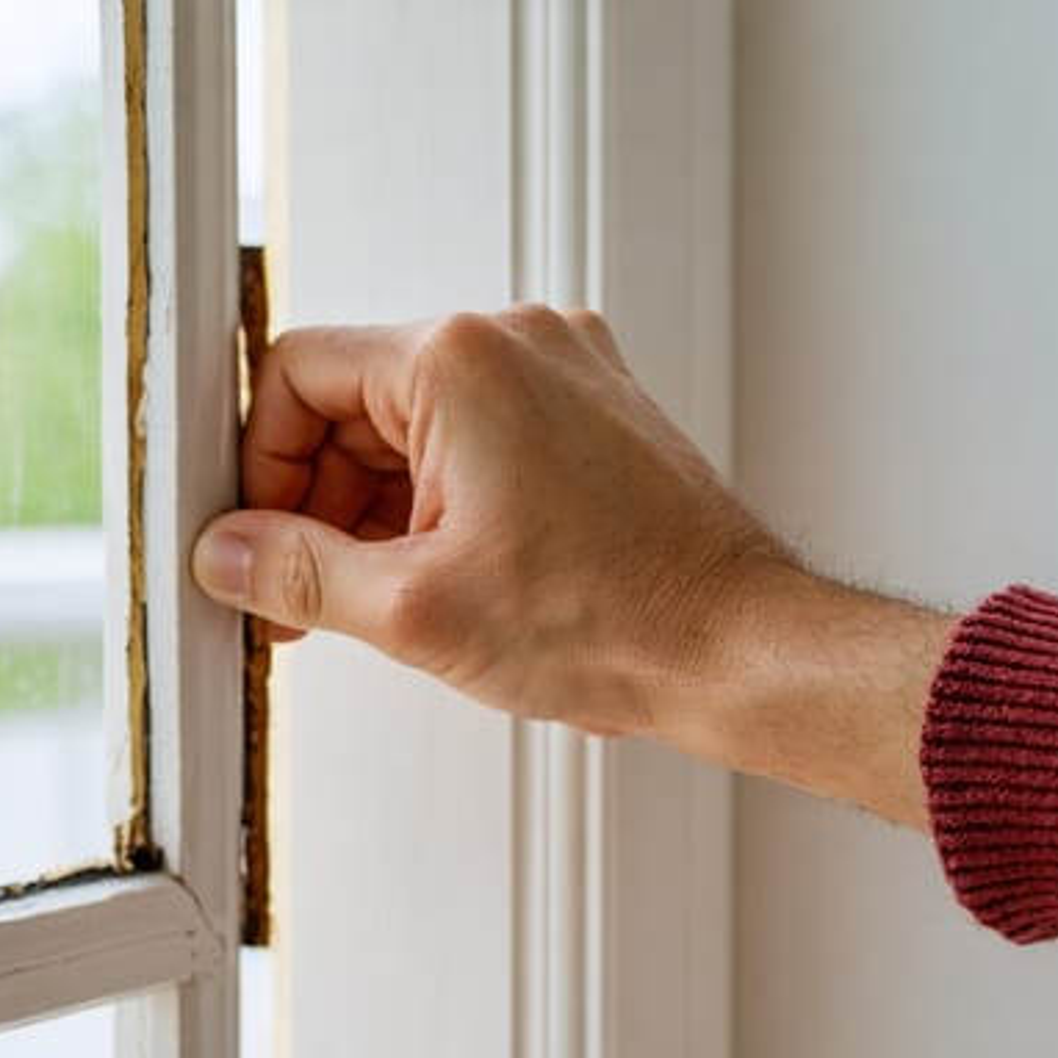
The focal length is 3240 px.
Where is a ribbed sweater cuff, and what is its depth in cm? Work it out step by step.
Pixel: (1026, 751)
Edge pixels: (995, 929), (1053, 596)
Apparent size = √((1053 - 995)² + (929 - 596)²) = 338 px
Real size ≈ 9.5 cm
Distance = focal length · real size / apparent size = 3240 · 9.5 / 338 = 91.1 cm
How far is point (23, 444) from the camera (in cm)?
108.7
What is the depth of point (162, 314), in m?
1.002
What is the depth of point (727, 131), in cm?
114.1
